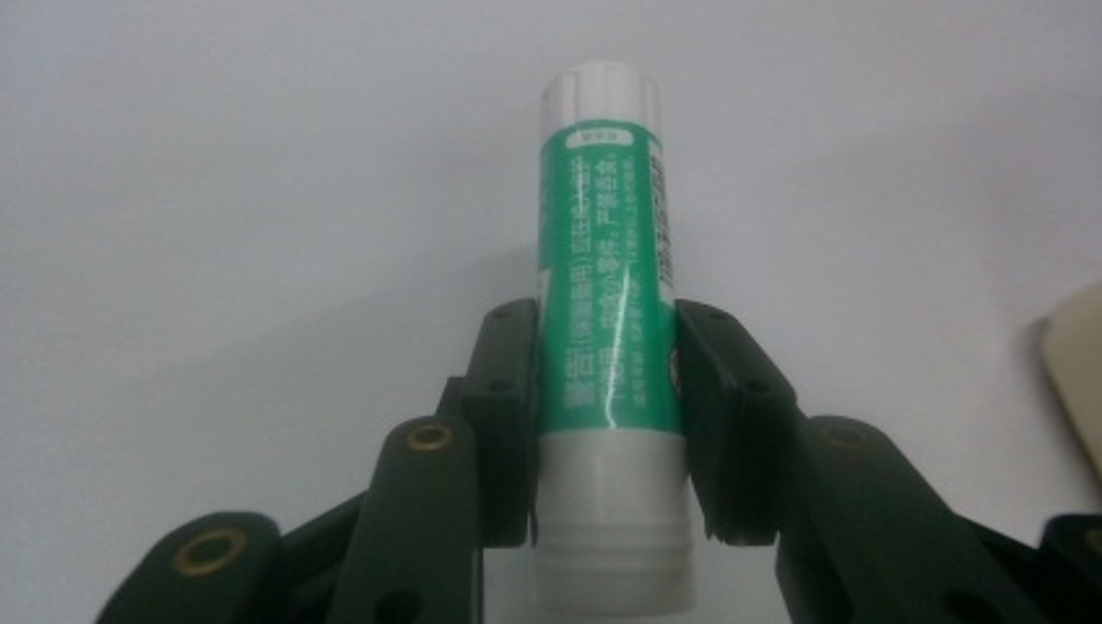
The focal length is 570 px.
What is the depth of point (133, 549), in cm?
11.6
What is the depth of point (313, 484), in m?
0.12
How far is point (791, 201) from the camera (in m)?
0.18
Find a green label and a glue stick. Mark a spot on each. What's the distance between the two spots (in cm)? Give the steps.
Green label: pixel (606, 276), depth ≈ 8.6 cm
Glue stick: pixel (614, 544), depth ≈ 7.8 cm
Gap in the image plane ≈ 3.8 cm
Depth gap = 8.6 − 7.8 = 0.8 cm
Distance = √(gap in the image plane² + depth gap²) = √(3.8² + 0.8²) = 3.9 cm
